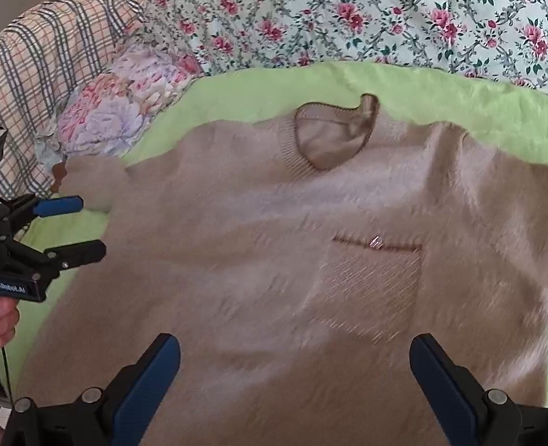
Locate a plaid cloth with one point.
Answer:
(10, 74)

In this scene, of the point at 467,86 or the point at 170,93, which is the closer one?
the point at 467,86

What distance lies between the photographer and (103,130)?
50.6 cm

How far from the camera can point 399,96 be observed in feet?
0.840

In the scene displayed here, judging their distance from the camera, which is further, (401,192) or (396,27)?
(396,27)

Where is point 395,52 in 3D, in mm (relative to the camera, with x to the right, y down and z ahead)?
(172, -259, 342)

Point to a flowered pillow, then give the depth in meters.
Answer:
[121,106], 0.543 meters

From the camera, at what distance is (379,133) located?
9.15 inches

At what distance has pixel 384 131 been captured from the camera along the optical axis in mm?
233

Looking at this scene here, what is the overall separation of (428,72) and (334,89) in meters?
0.117

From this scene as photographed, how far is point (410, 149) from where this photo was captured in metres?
0.209

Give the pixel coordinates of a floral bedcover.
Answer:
(436, 9)

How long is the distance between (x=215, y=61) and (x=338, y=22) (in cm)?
24.1

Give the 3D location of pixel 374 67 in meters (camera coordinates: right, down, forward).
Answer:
(0.116, -0.192, 0.294)

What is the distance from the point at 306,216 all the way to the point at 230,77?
0.335 meters

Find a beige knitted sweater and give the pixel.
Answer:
[288,283]

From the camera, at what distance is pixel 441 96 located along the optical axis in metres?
0.239

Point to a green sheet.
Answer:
(529,120)

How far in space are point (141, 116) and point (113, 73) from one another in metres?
0.211

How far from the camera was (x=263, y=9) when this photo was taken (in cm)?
43.4

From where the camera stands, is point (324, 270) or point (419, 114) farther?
point (419, 114)

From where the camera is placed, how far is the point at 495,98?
216 millimetres

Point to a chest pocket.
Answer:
(372,283)
